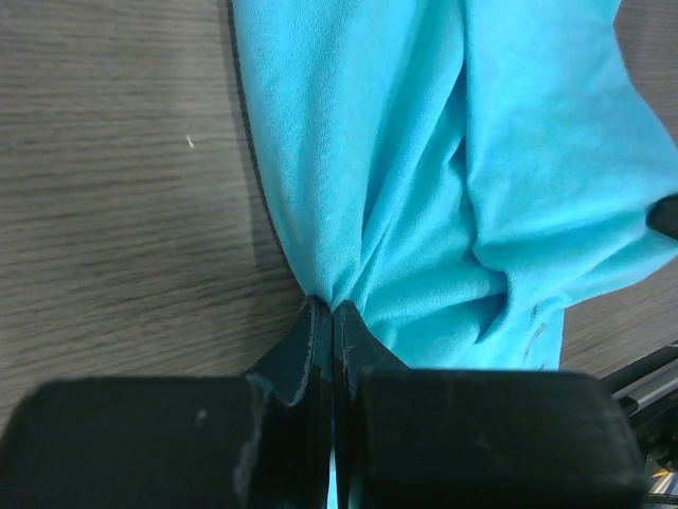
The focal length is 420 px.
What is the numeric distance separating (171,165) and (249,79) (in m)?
0.035

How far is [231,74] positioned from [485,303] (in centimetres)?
13.0

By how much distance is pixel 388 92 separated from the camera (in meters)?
0.145

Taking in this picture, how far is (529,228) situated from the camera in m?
0.166

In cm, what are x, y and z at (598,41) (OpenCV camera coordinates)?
(11.3, -9.4, 18.0)

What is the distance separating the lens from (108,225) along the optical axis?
0.400ft

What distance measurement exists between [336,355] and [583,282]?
0.143 metres

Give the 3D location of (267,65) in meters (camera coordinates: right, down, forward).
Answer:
(-0.022, -0.057, 0.124)

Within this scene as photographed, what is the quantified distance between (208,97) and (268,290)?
0.222 ft

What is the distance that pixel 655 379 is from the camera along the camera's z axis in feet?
1.115

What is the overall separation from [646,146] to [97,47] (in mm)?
205

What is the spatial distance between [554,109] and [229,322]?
156 mm

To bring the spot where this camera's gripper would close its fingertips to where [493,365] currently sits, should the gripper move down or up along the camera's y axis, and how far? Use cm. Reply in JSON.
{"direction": "down", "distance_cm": 3.3}

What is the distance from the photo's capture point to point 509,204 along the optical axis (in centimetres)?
16.4

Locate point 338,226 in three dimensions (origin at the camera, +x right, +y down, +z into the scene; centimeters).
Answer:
(0.0, -1.0, 13.4)

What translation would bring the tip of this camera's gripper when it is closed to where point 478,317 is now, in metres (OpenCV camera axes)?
(0.061, 0.007, 0.023)

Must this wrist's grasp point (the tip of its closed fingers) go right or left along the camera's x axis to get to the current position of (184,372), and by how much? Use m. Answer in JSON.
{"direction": "left", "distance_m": 0.051}

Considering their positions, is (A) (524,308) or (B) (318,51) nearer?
(B) (318,51)

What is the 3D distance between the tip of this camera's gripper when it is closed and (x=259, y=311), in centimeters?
2.7

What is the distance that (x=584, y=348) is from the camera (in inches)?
10.75

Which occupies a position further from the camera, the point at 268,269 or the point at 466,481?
the point at 268,269

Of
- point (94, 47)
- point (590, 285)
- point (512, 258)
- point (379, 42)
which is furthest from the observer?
point (590, 285)

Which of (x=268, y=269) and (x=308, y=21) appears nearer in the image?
(x=308, y=21)

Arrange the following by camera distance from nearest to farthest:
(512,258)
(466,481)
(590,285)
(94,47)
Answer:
(466,481) → (94,47) → (512,258) → (590,285)

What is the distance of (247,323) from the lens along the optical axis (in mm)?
152

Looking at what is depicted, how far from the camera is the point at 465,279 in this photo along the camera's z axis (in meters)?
0.164

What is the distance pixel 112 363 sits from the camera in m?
0.132
